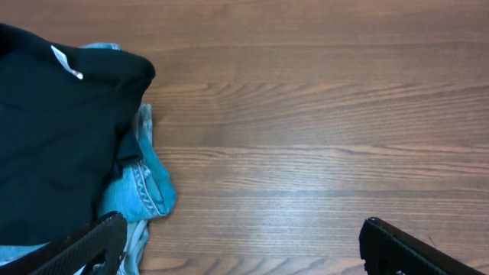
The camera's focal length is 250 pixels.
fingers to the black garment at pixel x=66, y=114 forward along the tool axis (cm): 18
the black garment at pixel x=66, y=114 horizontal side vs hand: left
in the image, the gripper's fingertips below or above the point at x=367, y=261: above
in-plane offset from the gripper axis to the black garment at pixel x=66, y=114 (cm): 19 to the left; 2 down
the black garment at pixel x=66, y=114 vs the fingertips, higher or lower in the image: higher
